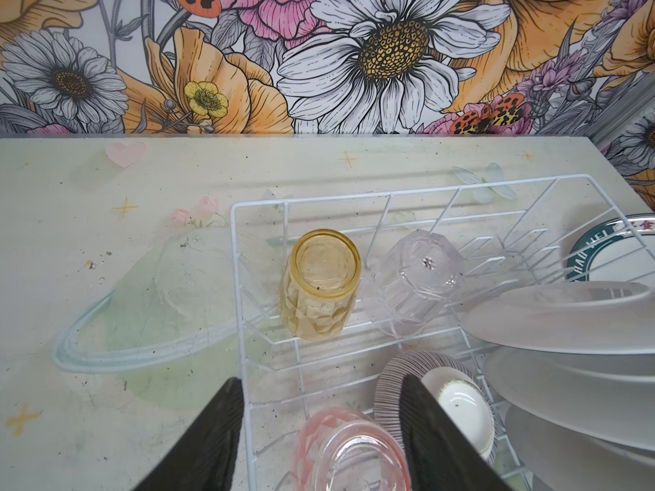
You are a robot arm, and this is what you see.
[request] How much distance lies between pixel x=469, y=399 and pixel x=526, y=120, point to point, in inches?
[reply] 23
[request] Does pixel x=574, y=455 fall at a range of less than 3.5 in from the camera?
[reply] no
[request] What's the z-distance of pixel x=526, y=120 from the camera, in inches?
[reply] 23
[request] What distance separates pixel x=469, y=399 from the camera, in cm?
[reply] 23
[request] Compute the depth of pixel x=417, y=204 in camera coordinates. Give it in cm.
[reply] 44
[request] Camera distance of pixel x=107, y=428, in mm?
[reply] 249
